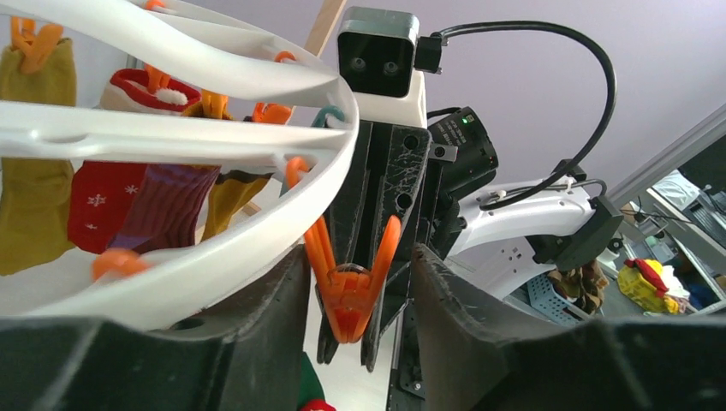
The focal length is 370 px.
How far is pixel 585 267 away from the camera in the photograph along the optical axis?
1.019 m

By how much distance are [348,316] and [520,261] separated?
434 millimetres

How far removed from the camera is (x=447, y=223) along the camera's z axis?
33.4cm

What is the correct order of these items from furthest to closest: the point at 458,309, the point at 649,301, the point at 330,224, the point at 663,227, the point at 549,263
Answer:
the point at 649,301 → the point at 663,227 → the point at 549,263 → the point at 330,224 → the point at 458,309

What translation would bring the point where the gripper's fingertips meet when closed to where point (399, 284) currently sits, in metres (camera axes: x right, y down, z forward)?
(0.021, 0.027, 0.061)

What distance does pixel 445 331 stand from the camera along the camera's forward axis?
0.072 metres

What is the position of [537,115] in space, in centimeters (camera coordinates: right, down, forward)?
(34.1, -18.1, 72.3)

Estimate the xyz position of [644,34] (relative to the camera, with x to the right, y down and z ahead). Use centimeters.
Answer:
(47.3, -29.1, 61.6)

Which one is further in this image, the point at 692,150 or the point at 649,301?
the point at 649,301

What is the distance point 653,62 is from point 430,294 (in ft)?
2.575

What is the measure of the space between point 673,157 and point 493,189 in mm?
583

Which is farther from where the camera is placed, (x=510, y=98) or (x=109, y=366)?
(x=510, y=98)

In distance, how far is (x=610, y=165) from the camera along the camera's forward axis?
2.509ft

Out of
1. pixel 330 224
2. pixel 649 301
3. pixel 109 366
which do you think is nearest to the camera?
pixel 109 366

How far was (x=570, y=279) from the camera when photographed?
98.4 centimetres

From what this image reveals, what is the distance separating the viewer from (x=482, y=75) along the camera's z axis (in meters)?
0.693

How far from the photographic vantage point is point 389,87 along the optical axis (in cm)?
21.3

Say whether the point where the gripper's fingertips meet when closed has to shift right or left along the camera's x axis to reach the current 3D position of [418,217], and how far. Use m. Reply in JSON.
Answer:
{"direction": "right", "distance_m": 0.032}

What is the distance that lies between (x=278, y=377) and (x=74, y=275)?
1.921 ft

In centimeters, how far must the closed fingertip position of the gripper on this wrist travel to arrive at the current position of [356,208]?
4.0

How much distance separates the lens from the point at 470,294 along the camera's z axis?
0.094 m

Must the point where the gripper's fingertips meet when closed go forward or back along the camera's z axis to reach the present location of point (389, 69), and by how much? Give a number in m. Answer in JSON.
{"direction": "forward", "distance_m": 0.054}

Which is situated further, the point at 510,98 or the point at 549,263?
the point at 510,98

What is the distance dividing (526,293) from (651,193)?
1.283 ft

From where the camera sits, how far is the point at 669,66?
0.640 meters

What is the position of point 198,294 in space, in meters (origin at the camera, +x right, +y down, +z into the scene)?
(-0.048, 0.025, 0.105)

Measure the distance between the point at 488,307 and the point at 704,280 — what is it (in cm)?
430.4
